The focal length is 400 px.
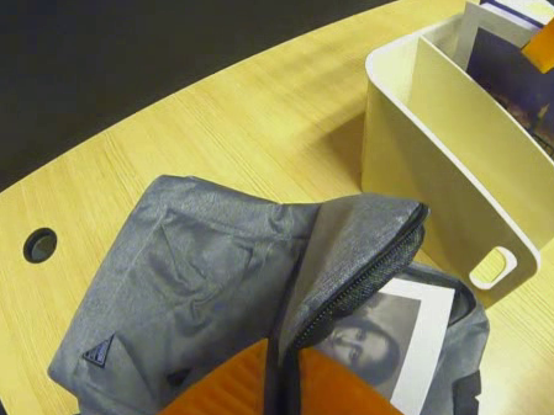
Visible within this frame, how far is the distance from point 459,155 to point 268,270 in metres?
0.25

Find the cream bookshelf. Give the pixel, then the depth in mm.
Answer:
[459,170], 291 mm

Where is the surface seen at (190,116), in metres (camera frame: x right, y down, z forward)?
(-0.129, -0.154, 0.562)

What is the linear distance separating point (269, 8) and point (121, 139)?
322 mm

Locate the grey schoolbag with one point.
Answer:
(193, 280)

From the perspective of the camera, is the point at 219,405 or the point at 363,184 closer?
the point at 219,405

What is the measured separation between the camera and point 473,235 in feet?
1.07

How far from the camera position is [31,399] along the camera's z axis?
352 millimetres

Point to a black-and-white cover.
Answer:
[384, 336]

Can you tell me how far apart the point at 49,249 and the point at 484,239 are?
506 millimetres

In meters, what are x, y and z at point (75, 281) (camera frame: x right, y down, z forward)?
(-0.246, 0.105, 0.432)

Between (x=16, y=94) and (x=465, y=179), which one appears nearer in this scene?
(x=465, y=179)

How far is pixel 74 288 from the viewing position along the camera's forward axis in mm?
427

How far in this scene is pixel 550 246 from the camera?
40.2 centimetres

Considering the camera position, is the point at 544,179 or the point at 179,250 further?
the point at 179,250

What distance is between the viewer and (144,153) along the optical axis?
53.2 cm

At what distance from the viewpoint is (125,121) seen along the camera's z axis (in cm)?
56.7

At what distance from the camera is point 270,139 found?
0.53 m

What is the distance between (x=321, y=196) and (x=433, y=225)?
0.15 meters

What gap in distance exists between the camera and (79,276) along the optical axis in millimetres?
435
